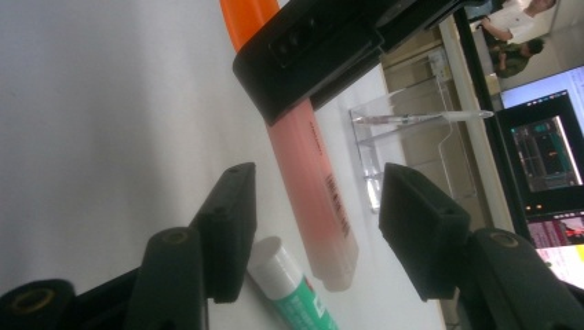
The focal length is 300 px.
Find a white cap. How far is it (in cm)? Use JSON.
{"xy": [274, 271], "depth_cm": 16.2}
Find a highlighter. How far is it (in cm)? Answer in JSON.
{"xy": [329, 242], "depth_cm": 10.0}
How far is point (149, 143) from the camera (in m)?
0.147
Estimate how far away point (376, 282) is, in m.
0.307
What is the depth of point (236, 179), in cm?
8.8
